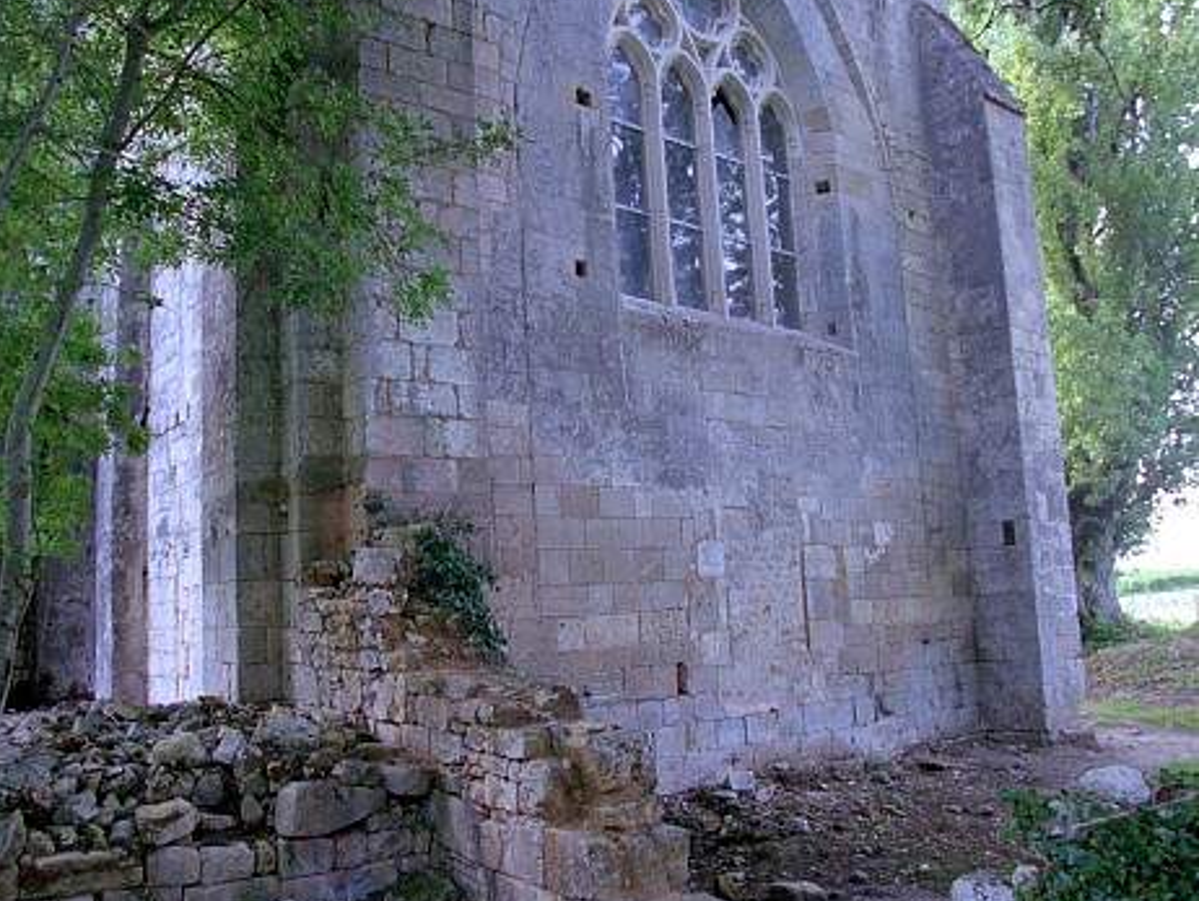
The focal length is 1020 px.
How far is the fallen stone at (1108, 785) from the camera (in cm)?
259.7
